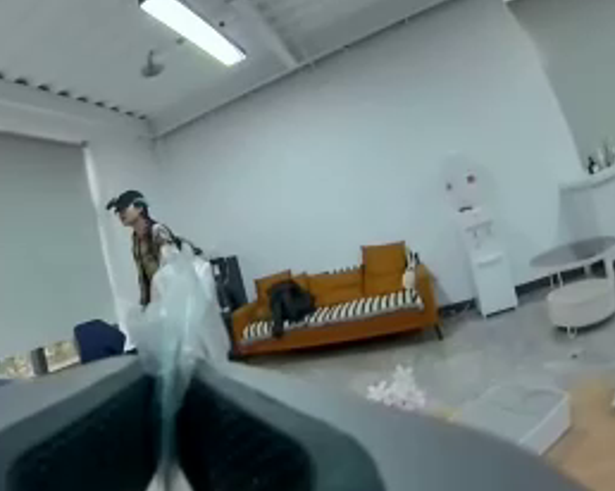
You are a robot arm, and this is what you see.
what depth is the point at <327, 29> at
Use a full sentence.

Relative to the camera, the point at <327, 29> sits at a depth of 3.28 meters.

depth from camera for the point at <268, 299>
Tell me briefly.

The point at <268, 299> sits 3.33 meters from the camera.

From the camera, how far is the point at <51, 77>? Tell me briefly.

The depth of the point at <51, 77> is 2.23 meters.

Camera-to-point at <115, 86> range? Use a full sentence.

In camera coordinates, the point at <115, 86> has a depth of 2.82 meters.

